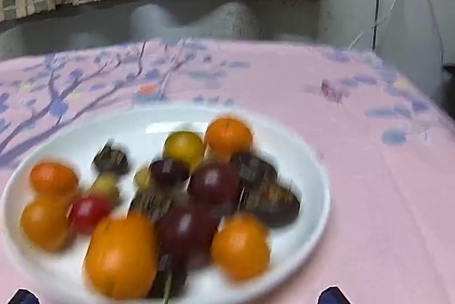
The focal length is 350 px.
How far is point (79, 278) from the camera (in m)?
0.219
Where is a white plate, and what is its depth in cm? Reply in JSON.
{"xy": [141, 130], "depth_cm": 36.1}
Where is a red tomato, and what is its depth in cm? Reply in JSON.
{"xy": [88, 211], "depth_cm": 23.9}
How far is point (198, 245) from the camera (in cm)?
20.3
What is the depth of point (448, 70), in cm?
85.5
